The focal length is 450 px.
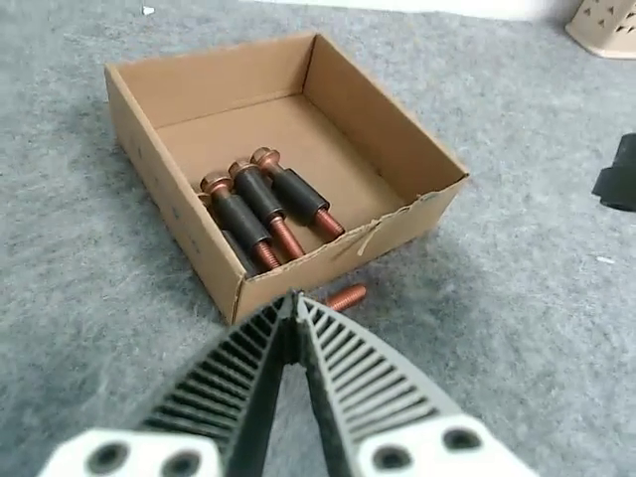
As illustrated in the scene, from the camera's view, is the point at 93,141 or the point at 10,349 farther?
the point at 93,141

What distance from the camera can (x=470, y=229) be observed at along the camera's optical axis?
30.6 cm

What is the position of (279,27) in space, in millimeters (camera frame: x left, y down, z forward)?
(35, -192, 412)

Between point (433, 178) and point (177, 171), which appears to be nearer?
point (177, 171)

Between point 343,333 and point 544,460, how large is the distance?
17.3cm

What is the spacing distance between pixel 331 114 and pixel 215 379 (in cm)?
27.6

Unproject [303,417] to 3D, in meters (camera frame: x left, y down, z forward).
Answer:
(0.006, 0.082, 0.206)

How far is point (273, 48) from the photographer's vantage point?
31.0cm

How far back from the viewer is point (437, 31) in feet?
1.566

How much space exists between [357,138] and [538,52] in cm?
31.1

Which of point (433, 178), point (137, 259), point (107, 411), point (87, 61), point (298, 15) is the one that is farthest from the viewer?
point (298, 15)

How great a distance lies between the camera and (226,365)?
0.102m

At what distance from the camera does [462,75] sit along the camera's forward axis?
43.3 centimetres

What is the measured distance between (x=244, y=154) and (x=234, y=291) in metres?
0.133

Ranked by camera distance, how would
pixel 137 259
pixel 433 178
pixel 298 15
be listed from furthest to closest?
pixel 298 15
pixel 433 178
pixel 137 259

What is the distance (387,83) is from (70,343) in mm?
315

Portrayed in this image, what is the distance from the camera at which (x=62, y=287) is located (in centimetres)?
21.8

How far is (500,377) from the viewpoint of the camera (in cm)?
24.2

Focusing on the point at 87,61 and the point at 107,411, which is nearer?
the point at 107,411

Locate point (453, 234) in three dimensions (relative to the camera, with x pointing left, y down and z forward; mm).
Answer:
(-91, -3, 300)

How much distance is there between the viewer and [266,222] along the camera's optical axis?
0.839 feet

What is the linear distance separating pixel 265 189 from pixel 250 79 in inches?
3.80

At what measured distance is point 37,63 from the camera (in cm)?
31.2
